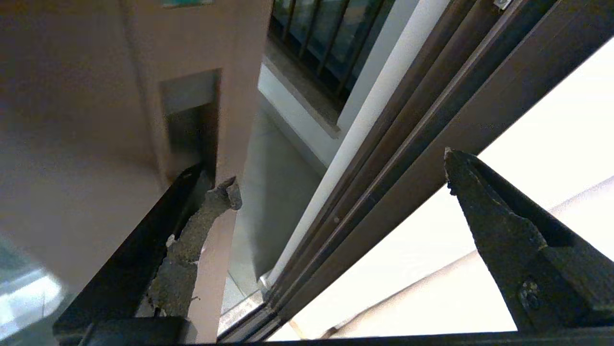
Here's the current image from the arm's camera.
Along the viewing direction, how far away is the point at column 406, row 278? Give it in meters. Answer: 0.564 meters
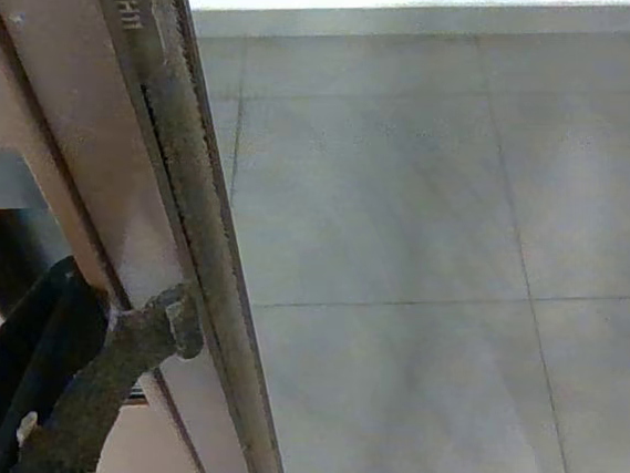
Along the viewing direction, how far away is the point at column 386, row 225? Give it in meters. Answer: 1.399 meters
